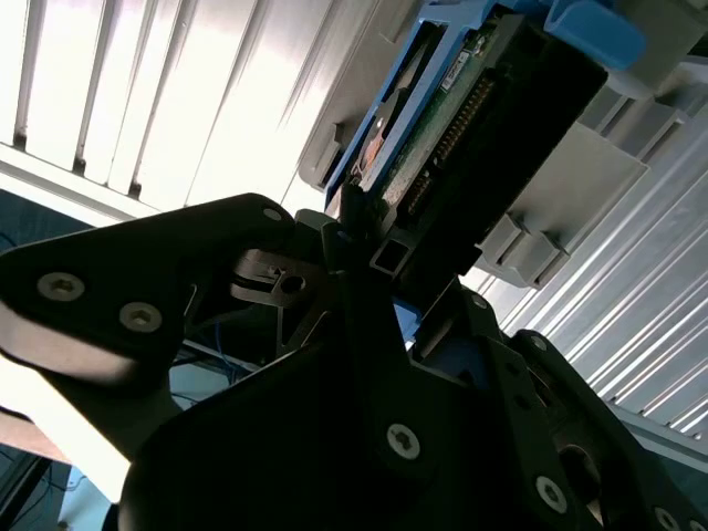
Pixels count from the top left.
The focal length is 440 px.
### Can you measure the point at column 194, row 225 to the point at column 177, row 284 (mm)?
approx 20 mm

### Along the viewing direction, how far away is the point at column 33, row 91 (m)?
Roughly 0.284 m.

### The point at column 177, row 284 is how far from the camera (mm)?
That's 81 mm.

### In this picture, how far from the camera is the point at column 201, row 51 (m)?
0.272 m from the camera.

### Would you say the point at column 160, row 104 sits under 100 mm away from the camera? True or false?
False.

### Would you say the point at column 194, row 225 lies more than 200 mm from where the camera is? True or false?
False.

